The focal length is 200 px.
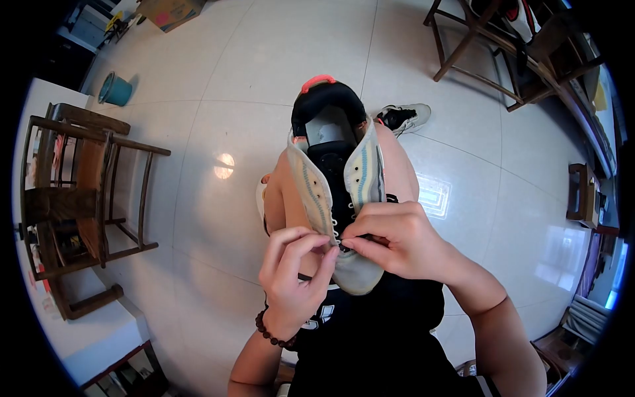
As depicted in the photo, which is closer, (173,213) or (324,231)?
(324,231)

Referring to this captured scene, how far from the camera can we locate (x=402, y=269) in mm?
198

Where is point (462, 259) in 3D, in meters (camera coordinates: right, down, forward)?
(0.193, 0.090, 0.223)

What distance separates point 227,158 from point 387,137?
73.6cm

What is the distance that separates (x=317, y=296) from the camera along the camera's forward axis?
0.733 feet

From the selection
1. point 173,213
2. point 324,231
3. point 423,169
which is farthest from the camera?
point 173,213

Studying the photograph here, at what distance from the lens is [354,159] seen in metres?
0.21

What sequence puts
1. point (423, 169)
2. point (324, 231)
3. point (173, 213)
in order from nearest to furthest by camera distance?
point (324, 231) < point (423, 169) < point (173, 213)

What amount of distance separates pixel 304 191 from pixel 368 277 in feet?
0.52

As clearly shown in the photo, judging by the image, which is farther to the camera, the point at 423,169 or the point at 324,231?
the point at 423,169

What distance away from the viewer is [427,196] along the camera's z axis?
76.2 centimetres

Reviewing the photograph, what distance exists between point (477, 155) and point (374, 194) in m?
0.86

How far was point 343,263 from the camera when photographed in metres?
0.26

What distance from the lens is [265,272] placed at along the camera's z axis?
0.21 metres

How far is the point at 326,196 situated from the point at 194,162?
2.959 feet

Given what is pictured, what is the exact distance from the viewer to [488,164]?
738 mm

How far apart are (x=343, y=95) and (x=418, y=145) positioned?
69.1cm

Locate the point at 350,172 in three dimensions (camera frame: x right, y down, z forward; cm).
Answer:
(3.0, -2.3, 21.6)

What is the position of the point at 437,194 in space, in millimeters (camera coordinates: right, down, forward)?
(484, 0, 758)

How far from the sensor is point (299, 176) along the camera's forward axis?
21.2cm

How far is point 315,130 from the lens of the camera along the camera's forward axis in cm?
26.2

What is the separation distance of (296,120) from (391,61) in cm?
84.6
